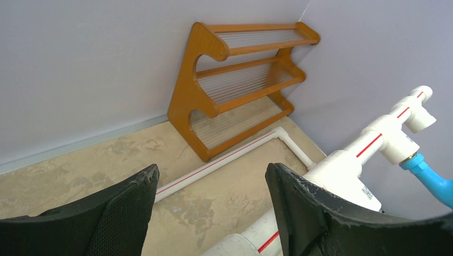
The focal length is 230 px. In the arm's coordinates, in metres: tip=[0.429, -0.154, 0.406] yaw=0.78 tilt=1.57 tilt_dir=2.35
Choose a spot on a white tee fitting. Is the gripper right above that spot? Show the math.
White tee fitting: at (398, 146)
Spot straight below the gripper: below the image
Offset right in the image ~ 0.235 m
Offset up in the image ~ 0.091 m
Image right, in the arm's axes = (cos(yaw), sin(yaw)) = (cos(0.78), sin(0.78)) = (0.711, 0.703)
Image up, in the arm's axes = (-sin(yaw), cos(yaw)) = (-0.703, 0.711)
Move = offset right * image right + offset up * image up = 0.235 * (0.711, 0.703) + 0.091 * (-0.703, 0.711) = (0.103, 0.230) m
New position = tip + move = (0.429, -0.154) + (0.103, 0.230) = (0.532, 0.076) m
Distance to move = sqrt(0.103**2 + 0.230**2) = 0.252 m
Lined up (within 0.02 m)? 0.252 >= 0.02, so no
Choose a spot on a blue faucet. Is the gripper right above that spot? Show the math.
Blue faucet: at (439, 186)
Spot straight below the gripper: below the image
Offset right in the image ~ 0.282 m
Offset up in the image ~ 0.050 m
Image right, in the arm's axes = (cos(yaw), sin(yaw)) = (cos(0.78), sin(0.78)) = (0.711, 0.703)
Image up, in the arm's axes = (-sin(yaw), cos(yaw)) = (-0.703, 0.711)
Move = offset right * image right + offset up * image up = 0.282 * (0.711, 0.703) + 0.050 * (-0.703, 0.711) = (0.165, 0.234) m
New position = tip + move = (0.429, -0.154) + (0.165, 0.234) = (0.594, 0.080) m
Distance to move = sqrt(0.165**2 + 0.234**2) = 0.286 m
Lined up (within 0.02 m)? 0.286 >= 0.02, so no
